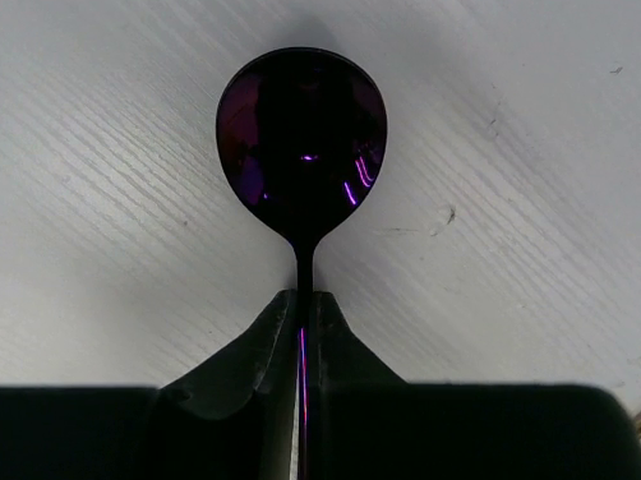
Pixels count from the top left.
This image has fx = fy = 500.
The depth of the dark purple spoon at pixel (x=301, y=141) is 11.5 cm.
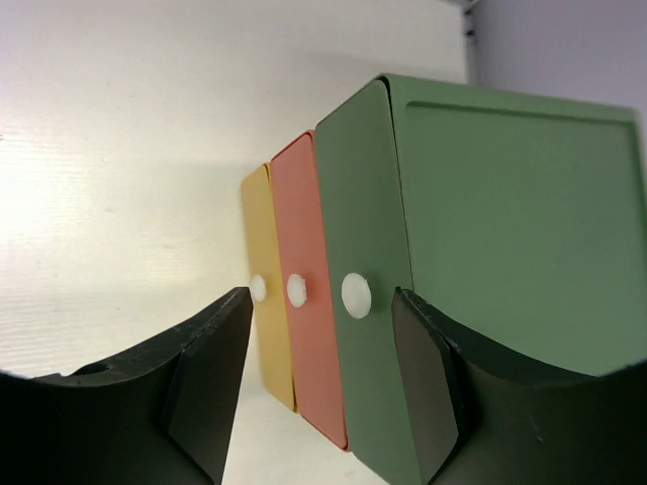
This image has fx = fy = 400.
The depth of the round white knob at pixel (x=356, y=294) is 18.7 cm.
